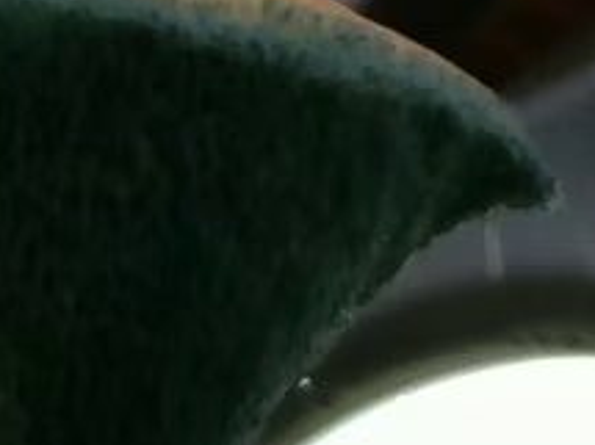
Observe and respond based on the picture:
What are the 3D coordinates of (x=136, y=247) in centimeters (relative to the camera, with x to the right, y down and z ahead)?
(-1.2, 0.2, 6.9)

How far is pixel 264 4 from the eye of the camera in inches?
2.83

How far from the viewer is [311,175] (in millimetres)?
74

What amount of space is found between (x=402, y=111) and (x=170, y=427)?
3.1cm

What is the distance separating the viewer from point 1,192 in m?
0.07

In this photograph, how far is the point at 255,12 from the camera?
2.80 inches

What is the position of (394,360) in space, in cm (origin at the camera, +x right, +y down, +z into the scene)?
(2.2, 3.4, 23.8)

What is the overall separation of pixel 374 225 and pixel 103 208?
2.3 cm

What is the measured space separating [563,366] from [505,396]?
16 mm

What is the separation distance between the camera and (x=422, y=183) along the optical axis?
7.9 centimetres

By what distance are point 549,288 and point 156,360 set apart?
187mm

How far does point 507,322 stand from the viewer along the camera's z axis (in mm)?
242

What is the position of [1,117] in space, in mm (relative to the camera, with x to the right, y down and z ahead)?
(-22, -8, 65)

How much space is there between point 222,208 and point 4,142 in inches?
0.70

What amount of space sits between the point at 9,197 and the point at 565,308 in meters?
0.20

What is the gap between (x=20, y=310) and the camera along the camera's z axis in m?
0.07

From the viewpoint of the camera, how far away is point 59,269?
0.07 metres

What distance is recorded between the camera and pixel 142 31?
67 millimetres
